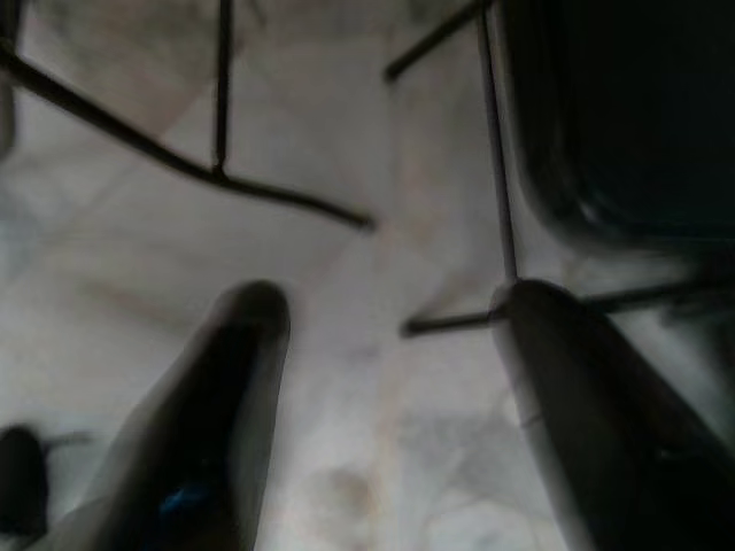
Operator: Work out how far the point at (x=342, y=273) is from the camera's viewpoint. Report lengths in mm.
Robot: About 683 mm from the camera.
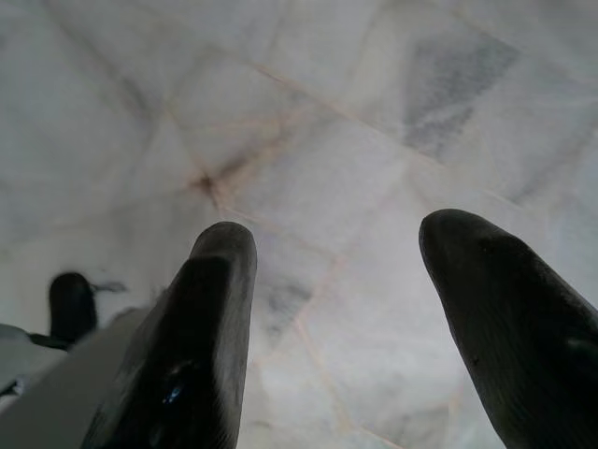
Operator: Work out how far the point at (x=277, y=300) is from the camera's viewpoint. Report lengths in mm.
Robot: About 639 mm from the camera.
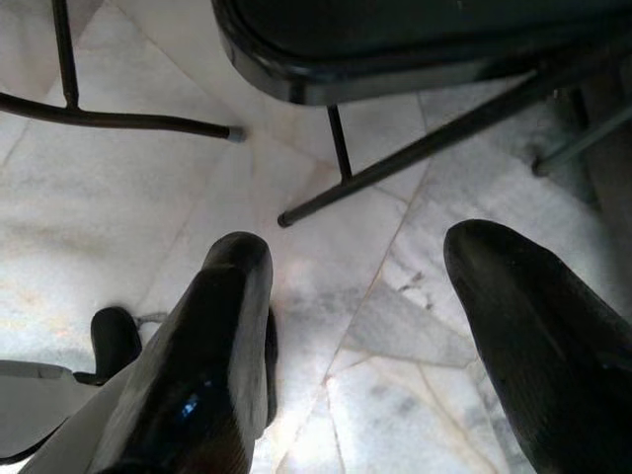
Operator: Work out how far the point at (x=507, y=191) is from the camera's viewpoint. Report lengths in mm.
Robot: About 662 mm from the camera.
